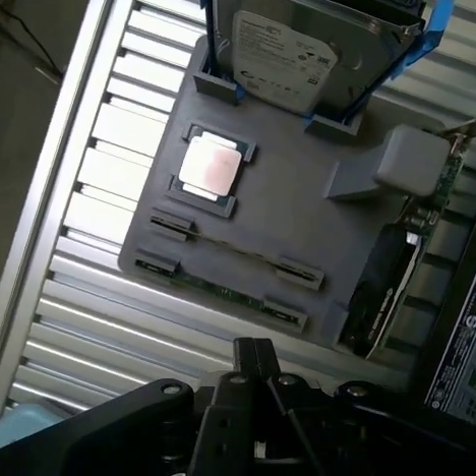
[request] If the processor chip at (212, 165) and the hard drive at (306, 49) swapped places, which way would the hard drive have to move across the image, right or left?
[reply] left
[request] If the image were flipped left-to-right, on which side of the hard drive would the processor chip at (212, 165) be, right or left?
[reply] right
[request] Rejecting the object shown higher in the frame, which of the processor chip at (212, 165) or the hard drive would be chosen?
[reply] the processor chip
[request] A puck slides from the grey holder at (406, 165) horizontally toward the right border of the image. Will it go over the image's central vertical line?
[reply] no
[request] Trimming the image upward from its lower edge, which of the hard drive or the processor chip at (212, 165) is the first to be trimmed off?
[reply] the processor chip
